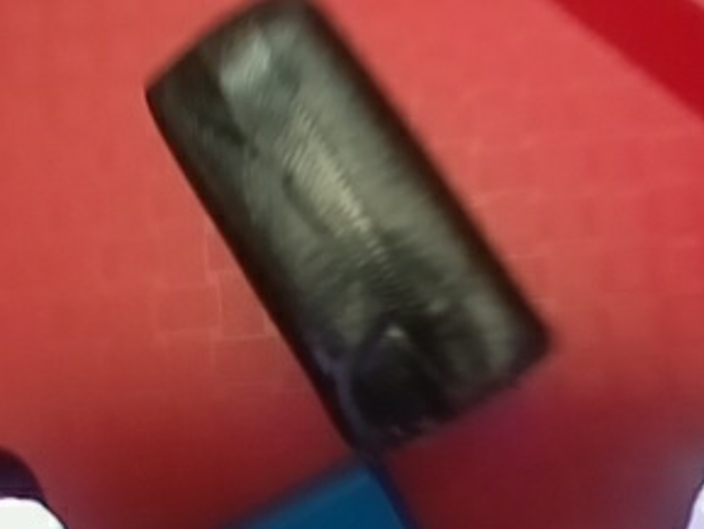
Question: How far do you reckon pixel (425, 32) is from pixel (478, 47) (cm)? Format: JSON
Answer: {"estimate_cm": 0.9}

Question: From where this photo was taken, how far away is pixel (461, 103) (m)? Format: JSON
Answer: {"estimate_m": 0.128}

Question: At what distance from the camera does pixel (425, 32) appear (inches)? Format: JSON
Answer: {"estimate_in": 5.1}

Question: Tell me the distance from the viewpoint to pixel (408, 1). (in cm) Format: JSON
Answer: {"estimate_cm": 12.9}

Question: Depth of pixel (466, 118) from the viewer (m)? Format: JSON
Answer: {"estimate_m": 0.128}

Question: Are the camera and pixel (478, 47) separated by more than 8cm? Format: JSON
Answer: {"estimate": true}

